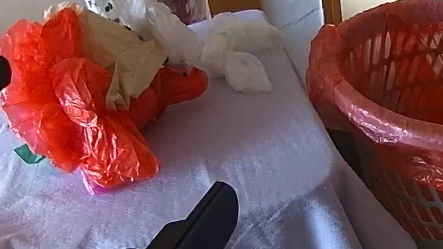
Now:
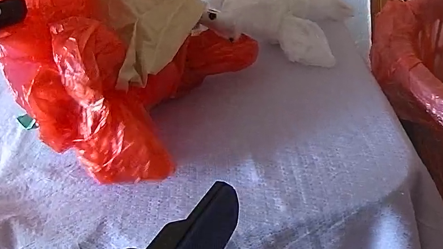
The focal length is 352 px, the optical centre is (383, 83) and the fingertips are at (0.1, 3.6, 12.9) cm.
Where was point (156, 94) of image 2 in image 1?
[140, 115]
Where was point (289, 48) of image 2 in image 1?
[233, 80]
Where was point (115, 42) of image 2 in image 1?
[100, 71]
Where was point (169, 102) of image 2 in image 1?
[150, 122]
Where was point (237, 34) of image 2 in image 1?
[189, 69]
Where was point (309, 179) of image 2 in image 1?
[251, 181]
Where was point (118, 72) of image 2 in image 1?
[105, 95]
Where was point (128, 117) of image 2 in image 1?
[118, 129]
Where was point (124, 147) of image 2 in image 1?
[118, 153]
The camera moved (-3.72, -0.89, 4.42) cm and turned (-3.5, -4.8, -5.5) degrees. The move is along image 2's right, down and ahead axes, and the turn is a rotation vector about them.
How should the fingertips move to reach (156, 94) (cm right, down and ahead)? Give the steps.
Match in image 1: (140, 115)
Lens distortion: too large to triangulate
Estimated depth ≈ 20.1 cm
Right of the camera ≈ -15.4 cm
Down from the camera ≈ 0.8 cm
Offset = (right, down, depth) − fingertips = (-15.4, 0.8, 20.1) − (0.1, 3.6, 12.9) = (-15.5, -2.8, 7.2) cm
Between the fingers? no
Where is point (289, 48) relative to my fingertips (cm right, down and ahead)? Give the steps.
Match in image 1: (233, 80)
Lens distortion: too large to triangulate
Estimated depth ≈ 28.9 cm
Right of the camera ≈ -8.0 cm
Down from the camera ≈ -2.9 cm
Offset = (right, down, depth) − fingertips = (-8.0, -2.9, 28.9) − (0.1, 3.6, 12.9) = (-8.1, -6.5, 16.0) cm
Between the fingers? no
